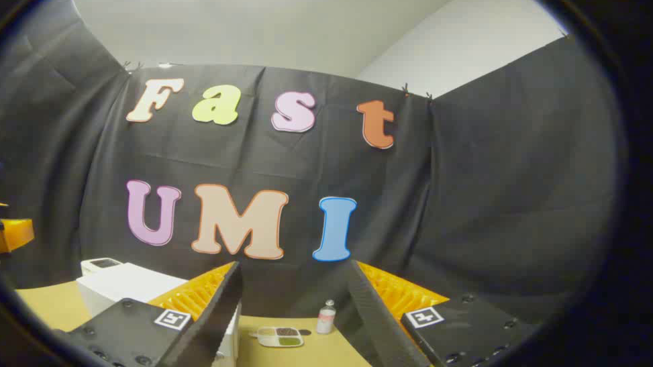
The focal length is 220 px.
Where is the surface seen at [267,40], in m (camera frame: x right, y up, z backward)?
(-0.485, 1.469, -1.499)

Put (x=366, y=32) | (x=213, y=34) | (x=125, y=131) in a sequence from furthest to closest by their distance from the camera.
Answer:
(x=366, y=32) → (x=213, y=34) → (x=125, y=131)

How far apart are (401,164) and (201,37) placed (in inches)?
77.08

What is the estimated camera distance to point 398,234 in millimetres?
897

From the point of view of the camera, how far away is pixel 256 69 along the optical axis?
34.12 inches

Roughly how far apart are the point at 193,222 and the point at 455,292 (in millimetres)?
1054

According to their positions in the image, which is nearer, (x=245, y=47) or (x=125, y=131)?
(x=125, y=131)

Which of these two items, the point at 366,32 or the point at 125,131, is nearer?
the point at 125,131

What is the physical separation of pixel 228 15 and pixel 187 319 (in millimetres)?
2035

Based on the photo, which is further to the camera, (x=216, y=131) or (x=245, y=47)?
(x=245, y=47)

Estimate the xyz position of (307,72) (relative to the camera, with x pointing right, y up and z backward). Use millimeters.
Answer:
(-79, 615, -924)

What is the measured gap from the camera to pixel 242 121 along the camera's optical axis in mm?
814

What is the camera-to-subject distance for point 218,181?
75.9 cm

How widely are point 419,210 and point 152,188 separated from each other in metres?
1.15

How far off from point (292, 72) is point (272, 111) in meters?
0.27

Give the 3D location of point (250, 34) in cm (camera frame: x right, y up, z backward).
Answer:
(-61.2, 148.4, -137.9)

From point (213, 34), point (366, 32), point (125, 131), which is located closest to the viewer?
point (125, 131)

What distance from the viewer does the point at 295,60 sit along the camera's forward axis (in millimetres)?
1842

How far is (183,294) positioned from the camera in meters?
0.08

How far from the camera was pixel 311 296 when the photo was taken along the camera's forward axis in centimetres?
79.2

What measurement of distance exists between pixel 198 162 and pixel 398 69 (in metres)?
1.65

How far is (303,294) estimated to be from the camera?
0.79m

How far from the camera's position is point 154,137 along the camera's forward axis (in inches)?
27.50
